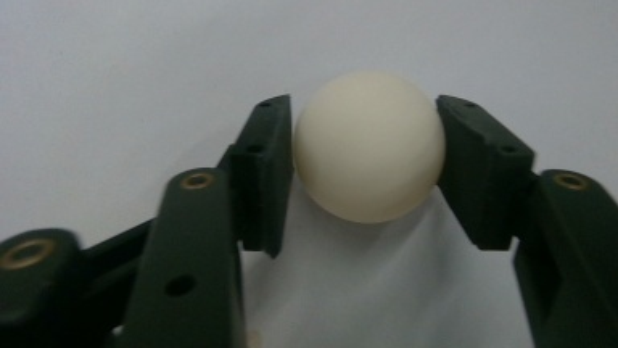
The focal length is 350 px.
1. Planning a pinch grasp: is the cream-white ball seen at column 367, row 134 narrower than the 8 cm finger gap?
Yes
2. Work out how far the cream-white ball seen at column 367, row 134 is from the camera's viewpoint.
The cream-white ball seen at column 367, row 134 sits about 0.084 m away.
